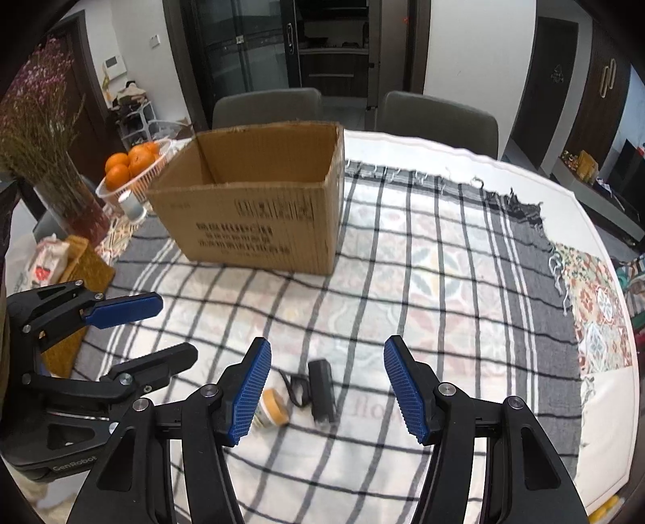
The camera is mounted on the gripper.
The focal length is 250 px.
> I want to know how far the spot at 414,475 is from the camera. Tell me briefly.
Depth: 187 millimetres.
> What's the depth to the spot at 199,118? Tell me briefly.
The depth is 1378 millimetres.
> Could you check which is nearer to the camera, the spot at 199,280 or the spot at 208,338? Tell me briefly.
The spot at 208,338, it seems.
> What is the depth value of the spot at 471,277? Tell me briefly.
Somewhere near 317 millimetres.
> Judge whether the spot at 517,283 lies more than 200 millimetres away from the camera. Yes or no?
Yes
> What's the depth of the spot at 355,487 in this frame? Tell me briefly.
186 millimetres.
